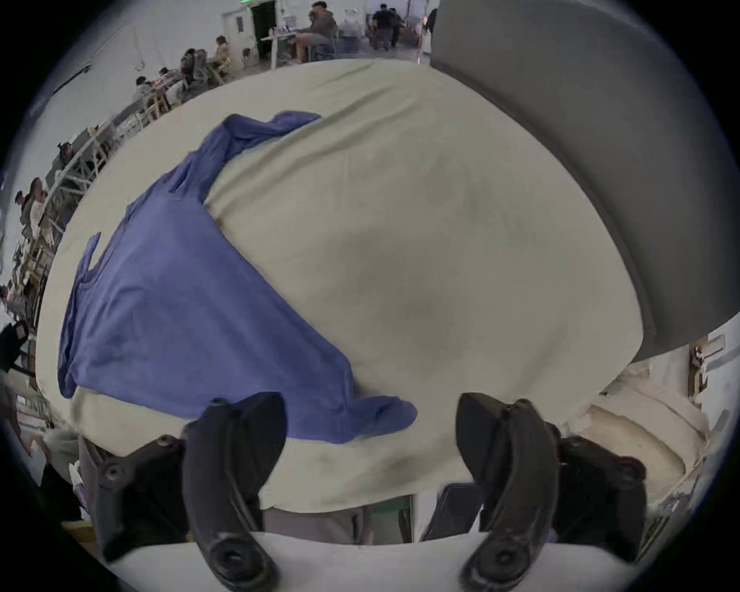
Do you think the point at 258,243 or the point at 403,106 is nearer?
the point at 258,243

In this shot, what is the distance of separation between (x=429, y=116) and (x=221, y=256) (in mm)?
448

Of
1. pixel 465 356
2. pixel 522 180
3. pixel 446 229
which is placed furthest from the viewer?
pixel 522 180

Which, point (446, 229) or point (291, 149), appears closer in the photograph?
point (446, 229)

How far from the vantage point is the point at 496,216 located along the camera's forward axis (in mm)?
232

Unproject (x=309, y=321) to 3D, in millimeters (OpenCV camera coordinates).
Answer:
(-53, 22, 188)

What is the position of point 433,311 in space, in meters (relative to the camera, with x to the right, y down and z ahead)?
(0.056, 0.014, 0.188)

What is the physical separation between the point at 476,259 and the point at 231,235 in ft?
0.89

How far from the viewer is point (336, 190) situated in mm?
235

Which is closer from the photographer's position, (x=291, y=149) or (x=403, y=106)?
(x=291, y=149)

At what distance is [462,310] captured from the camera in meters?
0.19

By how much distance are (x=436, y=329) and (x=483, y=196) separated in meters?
0.19

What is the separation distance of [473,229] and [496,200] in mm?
79

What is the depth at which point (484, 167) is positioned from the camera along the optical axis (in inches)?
10.70

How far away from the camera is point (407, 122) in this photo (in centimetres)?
31.5

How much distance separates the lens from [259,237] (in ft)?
0.68

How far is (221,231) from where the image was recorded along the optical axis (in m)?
0.22

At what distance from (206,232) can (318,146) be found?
0.654ft

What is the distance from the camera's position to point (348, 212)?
223mm

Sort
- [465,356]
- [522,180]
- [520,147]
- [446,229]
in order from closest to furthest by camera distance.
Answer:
[465,356], [446,229], [522,180], [520,147]

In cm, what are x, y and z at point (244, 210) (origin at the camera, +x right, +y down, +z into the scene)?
(-15.0, -10.3, 22.2)

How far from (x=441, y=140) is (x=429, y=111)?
0.479ft

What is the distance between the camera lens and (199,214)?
223 mm
